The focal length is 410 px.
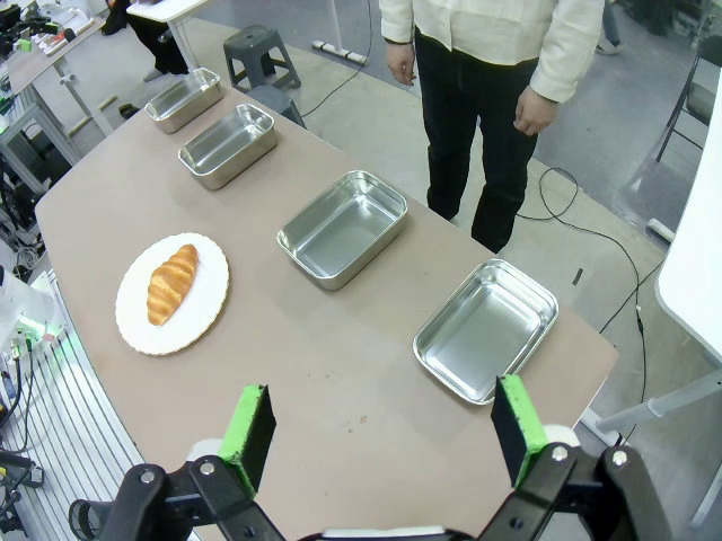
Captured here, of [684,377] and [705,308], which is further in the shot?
[684,377]

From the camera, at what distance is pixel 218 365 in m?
0.572

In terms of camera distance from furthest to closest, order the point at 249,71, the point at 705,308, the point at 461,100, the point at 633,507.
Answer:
the point at 249,71, the point at 461,100, the point at 705,308, the point at 633,507

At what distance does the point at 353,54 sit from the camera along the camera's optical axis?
7.565 feet

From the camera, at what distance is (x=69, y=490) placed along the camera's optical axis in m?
0.609

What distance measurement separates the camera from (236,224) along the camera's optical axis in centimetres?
69.4

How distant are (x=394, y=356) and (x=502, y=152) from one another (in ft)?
2.485

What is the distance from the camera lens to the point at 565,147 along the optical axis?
1829 mm

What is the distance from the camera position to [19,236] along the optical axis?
170.2 centimetres

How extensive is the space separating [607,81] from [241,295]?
2.588 m

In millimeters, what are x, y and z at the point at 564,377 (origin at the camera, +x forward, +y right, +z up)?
(496, 275, -134)

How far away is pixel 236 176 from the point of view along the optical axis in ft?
2.449

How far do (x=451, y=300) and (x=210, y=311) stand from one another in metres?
0.361

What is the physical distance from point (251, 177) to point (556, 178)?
1538mm

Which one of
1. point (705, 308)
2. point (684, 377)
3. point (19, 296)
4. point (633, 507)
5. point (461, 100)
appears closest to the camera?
point (633, 507)

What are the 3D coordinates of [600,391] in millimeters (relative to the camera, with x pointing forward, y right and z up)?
(1275, 874, -414)

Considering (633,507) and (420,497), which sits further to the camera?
(420,497)

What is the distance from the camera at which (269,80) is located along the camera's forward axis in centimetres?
221.2

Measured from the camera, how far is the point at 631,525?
0.203ft

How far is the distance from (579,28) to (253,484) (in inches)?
31.59

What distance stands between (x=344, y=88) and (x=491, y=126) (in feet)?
5.033

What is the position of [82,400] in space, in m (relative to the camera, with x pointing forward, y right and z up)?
(0.702, -0.597, -0.262)

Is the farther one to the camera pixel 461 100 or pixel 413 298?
pixel 461 100
